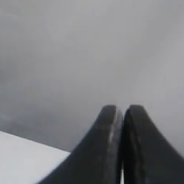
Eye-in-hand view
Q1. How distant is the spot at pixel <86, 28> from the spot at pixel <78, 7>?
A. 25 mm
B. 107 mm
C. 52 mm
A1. C. 52 mm

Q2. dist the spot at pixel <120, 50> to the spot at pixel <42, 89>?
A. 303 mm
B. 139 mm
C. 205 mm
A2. C. 205 mm

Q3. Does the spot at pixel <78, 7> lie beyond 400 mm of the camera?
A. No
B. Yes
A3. B. Yes

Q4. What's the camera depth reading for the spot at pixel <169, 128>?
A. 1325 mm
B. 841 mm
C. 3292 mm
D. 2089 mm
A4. B. 841 mm

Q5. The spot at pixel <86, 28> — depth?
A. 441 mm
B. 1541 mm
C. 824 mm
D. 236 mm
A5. C. 824 mm

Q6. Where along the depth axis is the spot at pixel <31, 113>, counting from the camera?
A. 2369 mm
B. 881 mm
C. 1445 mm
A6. B. 881 mm

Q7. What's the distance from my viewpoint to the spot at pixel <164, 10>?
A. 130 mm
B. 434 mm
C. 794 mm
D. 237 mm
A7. C. 794 mm

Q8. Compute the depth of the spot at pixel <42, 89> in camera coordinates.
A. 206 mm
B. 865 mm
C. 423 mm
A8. B. 865 mm

